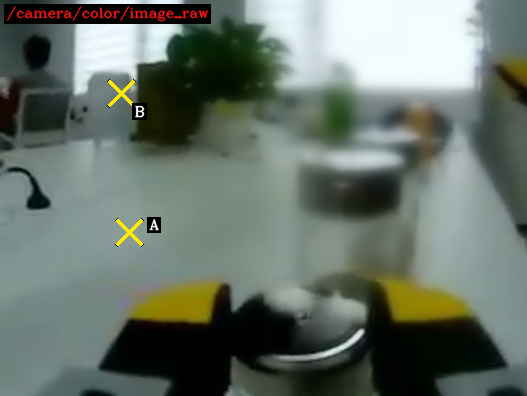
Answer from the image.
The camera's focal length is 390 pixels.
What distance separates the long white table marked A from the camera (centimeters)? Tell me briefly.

42.4 centimetres.

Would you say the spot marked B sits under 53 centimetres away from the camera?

no

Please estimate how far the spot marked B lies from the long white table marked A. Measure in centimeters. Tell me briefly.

Just about 68.4 centimetres.

